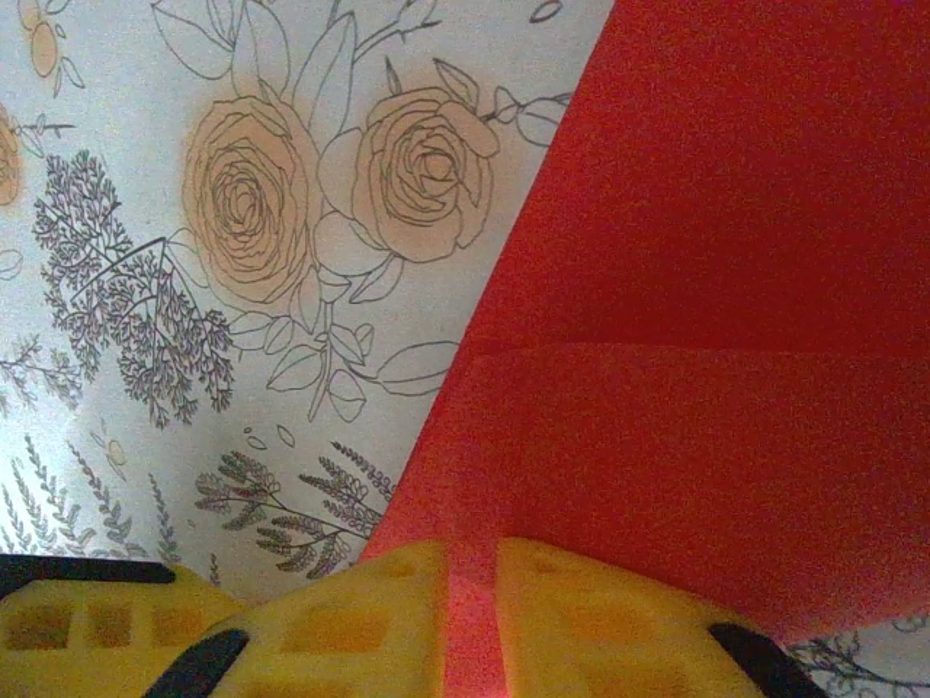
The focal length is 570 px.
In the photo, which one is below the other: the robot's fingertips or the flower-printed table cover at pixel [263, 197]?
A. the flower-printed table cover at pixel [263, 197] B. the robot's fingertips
B

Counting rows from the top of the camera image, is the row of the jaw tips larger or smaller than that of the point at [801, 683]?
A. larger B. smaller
B

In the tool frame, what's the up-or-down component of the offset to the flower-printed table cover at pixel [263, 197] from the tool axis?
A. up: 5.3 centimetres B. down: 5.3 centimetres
A

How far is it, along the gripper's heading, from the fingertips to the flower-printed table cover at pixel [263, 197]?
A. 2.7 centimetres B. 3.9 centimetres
B

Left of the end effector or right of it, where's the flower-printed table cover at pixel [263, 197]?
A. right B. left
B

